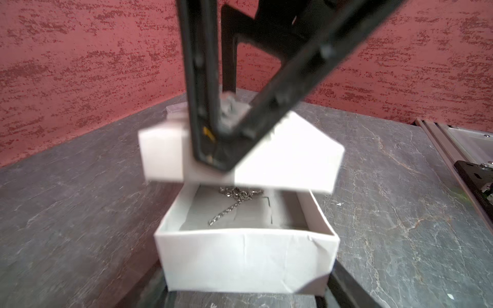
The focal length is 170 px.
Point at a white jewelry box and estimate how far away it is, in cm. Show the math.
Position in the image: (267, 249)
Edges: (154, 235), (339, 242)
Size in the image = √((339 - 154)² + (242 - 235)²) = 185 px
Physical size ≈ 7.0 cm
Distance = focal length × physical size / size in the image = 170 × 7.0 / 185 = 6.4 cm
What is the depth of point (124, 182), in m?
0.28
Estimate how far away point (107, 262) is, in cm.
18.8
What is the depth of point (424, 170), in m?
0.33
